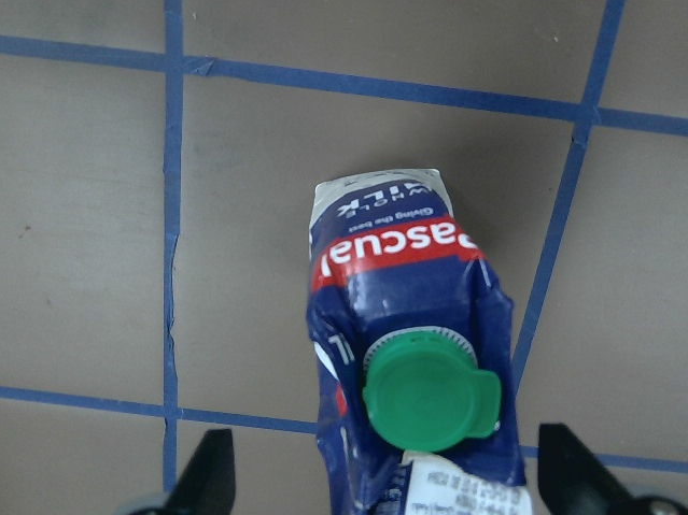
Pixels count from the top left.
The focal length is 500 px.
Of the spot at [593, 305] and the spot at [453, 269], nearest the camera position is the spot at [453, 269].
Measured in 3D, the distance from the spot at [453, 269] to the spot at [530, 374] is 242 mm.
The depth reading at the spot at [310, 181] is 304 mm.
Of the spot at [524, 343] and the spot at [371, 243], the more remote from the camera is the spot at [524, 343].
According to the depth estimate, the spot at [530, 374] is 347 mm from the camera.
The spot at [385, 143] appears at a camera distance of 295 mm.
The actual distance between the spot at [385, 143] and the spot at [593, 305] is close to 174 mm.
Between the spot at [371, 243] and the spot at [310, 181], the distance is 166 mm.
